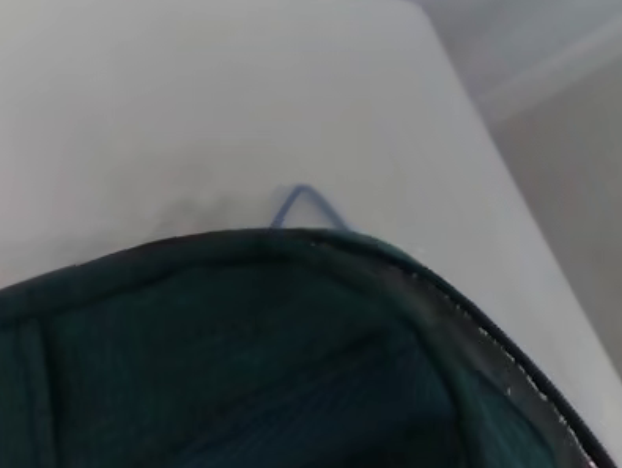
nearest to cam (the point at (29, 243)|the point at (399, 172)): the point at (29, 243)
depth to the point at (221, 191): 53.4 centimetres
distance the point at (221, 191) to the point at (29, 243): 14.3 centimetres
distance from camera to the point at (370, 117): 71.0 centimetres
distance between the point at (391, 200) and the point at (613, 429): 28.8 centimetres
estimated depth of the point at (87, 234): 44.1 centimetres
